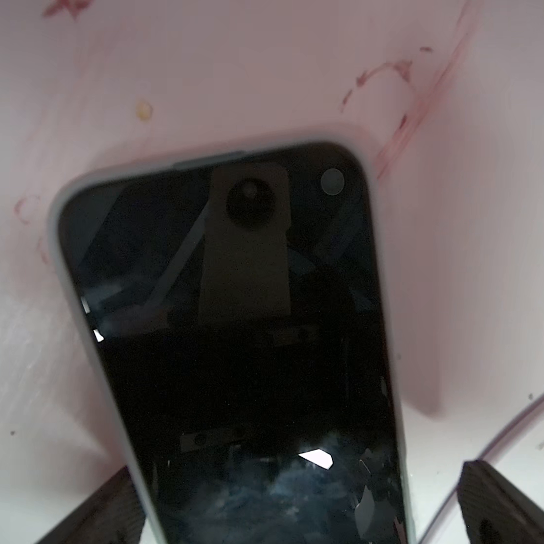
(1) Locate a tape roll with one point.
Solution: I don't see the tape roll anywhere in the frame.
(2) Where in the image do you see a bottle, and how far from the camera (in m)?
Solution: There isn't a bottle in this view.
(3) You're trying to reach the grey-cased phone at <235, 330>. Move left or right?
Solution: Left.
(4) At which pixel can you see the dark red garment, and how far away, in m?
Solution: This image doesn't seem to have a dark red garment in it.
